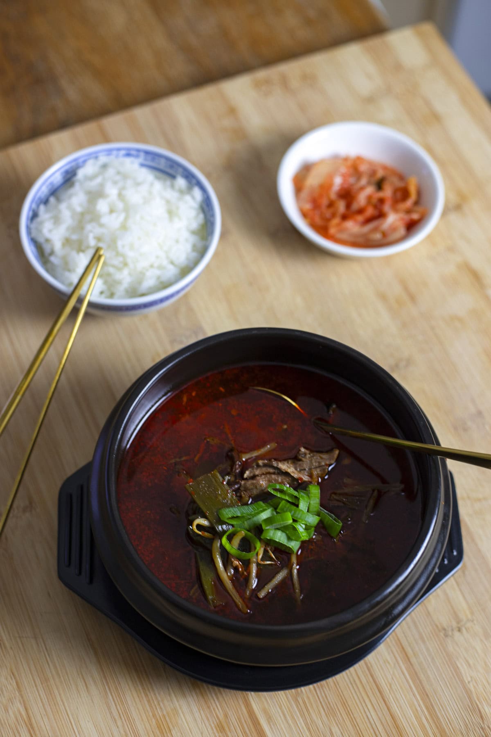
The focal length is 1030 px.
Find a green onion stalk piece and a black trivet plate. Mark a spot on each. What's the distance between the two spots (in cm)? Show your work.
Green onion stalk piece: pixel (212, 497), depth ≈ 50.2 cm
Black trivet plate: pixel (164, 646), depth ≈ 49.4 cm
Difference in the image plane ≈ 7.5 cm
Depth difference = 50.2 − 49.4 = 0.8 cm
Total distance = √(difference in the image plane² + depth difference²) = √(7.5² + 0.8²) = 7.5 cm
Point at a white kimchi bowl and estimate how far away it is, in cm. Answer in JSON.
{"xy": [368, 149], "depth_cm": 67.2}
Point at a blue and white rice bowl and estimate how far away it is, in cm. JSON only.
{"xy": [149, 162], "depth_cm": 63.6}
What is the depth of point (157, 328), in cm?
61.4
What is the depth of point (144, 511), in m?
0.507
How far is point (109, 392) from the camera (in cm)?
59.3
